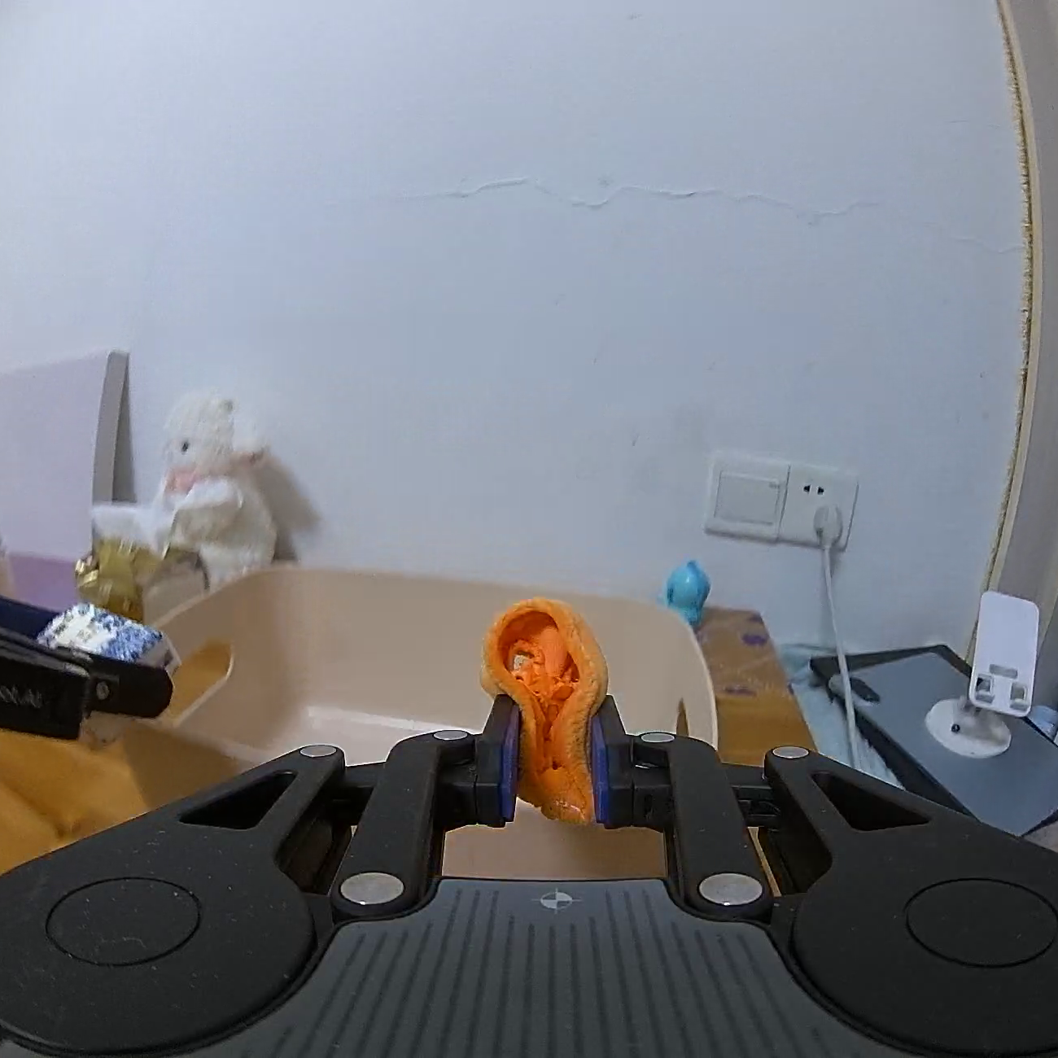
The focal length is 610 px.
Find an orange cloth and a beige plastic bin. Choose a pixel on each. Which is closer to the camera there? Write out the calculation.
Orange cloth: at (543, 659), depth ≈ 14.4 cm
Beige plastic bin: at (348, 659), depth ≈ 41.5 cm
Depths: 14.4 < 41.5
Closer: orange cloth
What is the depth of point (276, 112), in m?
0.54
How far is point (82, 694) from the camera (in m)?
0.13
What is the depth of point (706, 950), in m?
0.05
